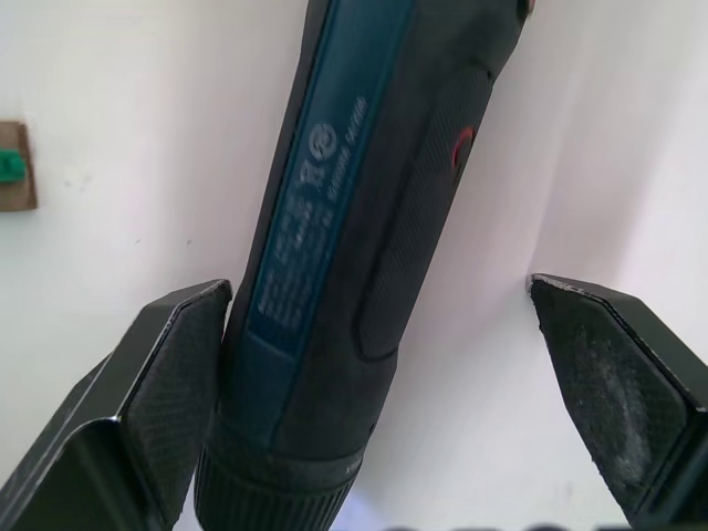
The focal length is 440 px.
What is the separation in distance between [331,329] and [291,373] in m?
0.011

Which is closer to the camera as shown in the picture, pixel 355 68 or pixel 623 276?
pixel 355 68

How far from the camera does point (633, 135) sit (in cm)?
9.6

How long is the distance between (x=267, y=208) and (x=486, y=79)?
0.148 feet

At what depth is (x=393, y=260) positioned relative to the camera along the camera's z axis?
0.075 m

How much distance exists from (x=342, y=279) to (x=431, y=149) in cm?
2.6

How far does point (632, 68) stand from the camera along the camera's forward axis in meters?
0.093

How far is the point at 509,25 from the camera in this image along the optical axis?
0.074 m

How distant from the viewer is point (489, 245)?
0.336 ft

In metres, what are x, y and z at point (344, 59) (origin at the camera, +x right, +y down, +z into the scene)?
(-0.001, -0.032, 0.068)

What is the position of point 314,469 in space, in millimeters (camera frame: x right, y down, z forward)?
(-8, 41, 85)

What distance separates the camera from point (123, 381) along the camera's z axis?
0.061 metres

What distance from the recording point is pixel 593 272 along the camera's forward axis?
0.336 feet

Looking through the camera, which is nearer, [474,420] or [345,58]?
[345,58]

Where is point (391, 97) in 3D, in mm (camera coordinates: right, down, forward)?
(6, -26, 67)

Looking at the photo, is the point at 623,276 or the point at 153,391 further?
the point at 623,276

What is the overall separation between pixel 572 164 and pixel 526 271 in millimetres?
27

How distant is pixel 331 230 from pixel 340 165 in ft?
0.035

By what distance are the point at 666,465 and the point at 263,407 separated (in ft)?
0.214

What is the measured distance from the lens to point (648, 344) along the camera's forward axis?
2.55 inches

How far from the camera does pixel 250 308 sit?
0.081 m
